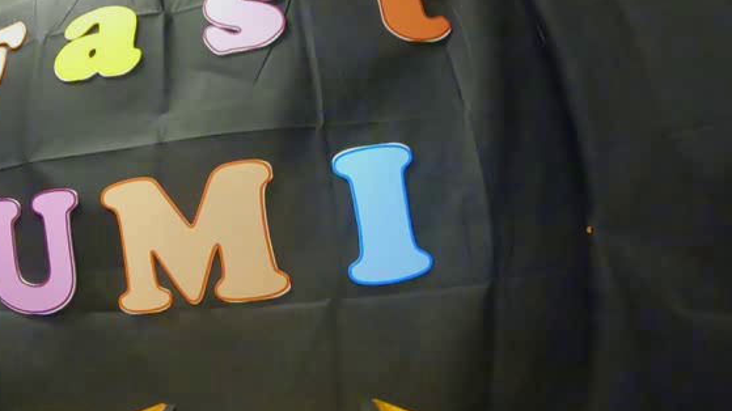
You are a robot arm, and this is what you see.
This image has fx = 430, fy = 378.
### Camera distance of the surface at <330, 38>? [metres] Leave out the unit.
0.888

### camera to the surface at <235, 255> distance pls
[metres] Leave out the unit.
0.775

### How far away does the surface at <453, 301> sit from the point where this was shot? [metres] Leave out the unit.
0.810

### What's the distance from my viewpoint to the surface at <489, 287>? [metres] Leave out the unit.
0.824

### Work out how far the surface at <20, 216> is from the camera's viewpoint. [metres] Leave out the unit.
0.710

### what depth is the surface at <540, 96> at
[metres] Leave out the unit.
0.927

